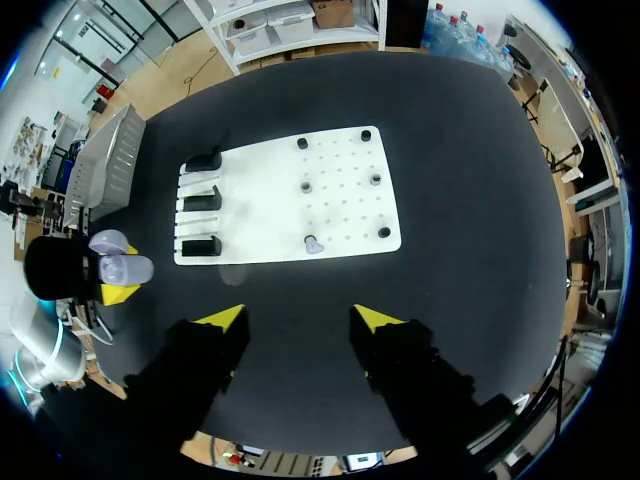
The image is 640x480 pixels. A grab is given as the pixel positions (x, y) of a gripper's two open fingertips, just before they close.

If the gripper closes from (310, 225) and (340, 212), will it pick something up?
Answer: No

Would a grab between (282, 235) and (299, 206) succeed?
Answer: No

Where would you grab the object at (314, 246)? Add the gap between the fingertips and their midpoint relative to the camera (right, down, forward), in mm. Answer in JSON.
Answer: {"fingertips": [[307, 262], [324, 232]], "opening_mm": 37, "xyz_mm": [9, 15, 224]}

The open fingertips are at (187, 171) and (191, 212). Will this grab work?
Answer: No

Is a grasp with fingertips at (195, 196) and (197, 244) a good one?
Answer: No

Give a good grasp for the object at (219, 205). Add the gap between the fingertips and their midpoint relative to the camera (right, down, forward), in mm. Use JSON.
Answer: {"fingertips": [[208, 190], [208, 219]], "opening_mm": 41, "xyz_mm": [-129, -37, 254]}

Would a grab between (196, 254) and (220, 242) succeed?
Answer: No

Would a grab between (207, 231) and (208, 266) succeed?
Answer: Yes

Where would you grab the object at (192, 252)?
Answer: [[207, 232], [208, 265]]

